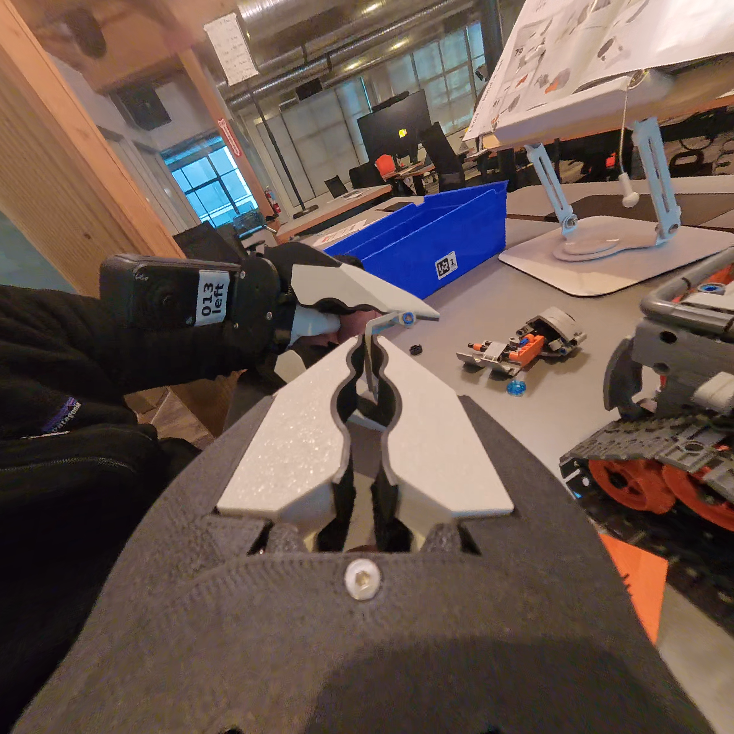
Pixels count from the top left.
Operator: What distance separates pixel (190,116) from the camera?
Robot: 4.744 m.
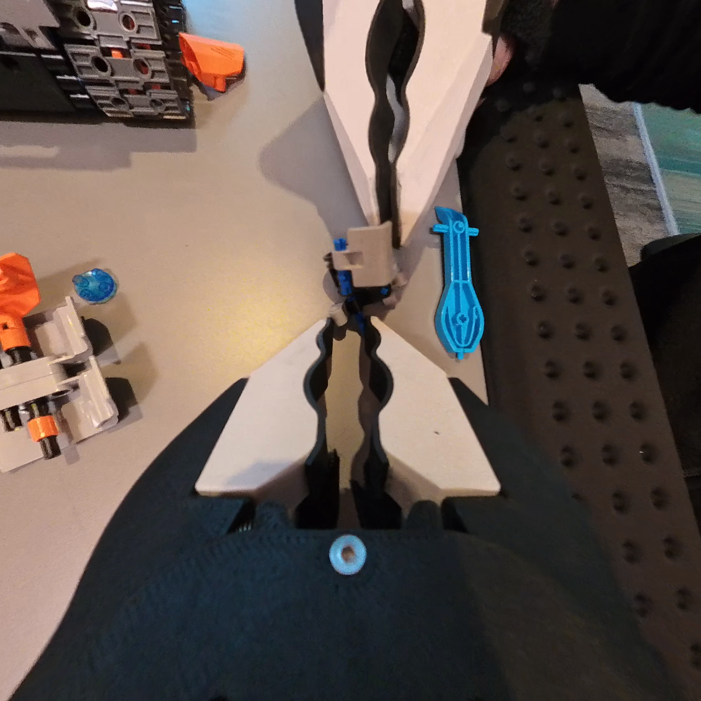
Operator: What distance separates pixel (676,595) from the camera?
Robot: 0.137 m.
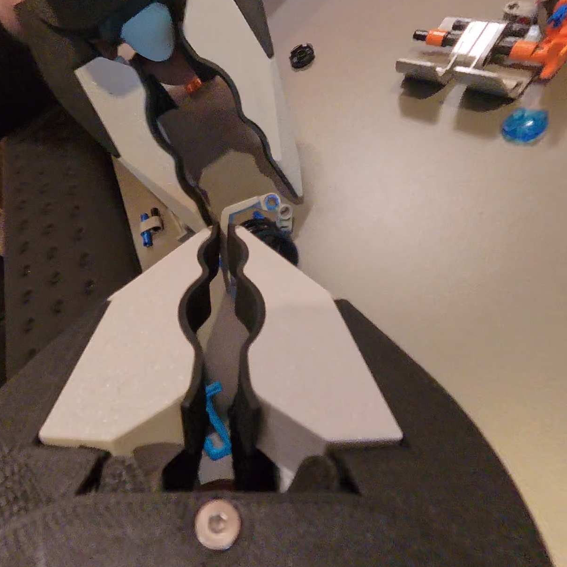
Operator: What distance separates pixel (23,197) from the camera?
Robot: 0.259 m.
